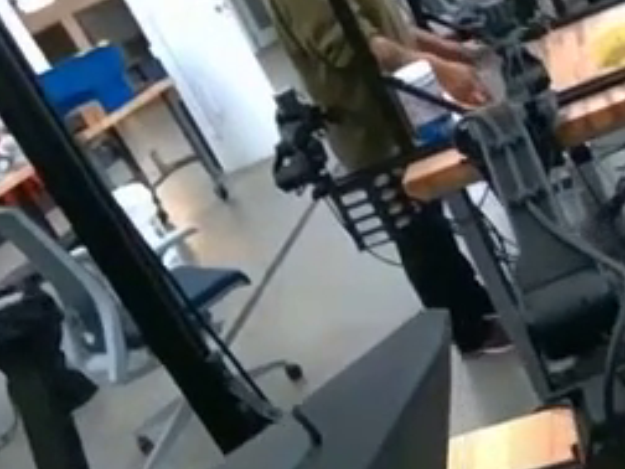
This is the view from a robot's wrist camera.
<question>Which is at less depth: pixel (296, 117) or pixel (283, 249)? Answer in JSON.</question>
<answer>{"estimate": "pixel (296, 117)"}</answer>
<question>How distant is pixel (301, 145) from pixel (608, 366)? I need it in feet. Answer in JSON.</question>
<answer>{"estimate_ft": 5.6}</answer>
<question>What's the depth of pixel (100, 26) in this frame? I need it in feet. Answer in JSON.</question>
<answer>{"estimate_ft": 18.7}</answer>
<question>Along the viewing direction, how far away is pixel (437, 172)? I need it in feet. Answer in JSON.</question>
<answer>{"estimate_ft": 6.7}</answer>
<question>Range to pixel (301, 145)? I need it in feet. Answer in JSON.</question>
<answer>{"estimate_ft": 7.1}</answer>
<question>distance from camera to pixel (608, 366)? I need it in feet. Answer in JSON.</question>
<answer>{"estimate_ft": 1.7}</answer>
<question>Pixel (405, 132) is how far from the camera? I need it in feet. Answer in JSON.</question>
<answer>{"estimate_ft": 7.2}</answer>
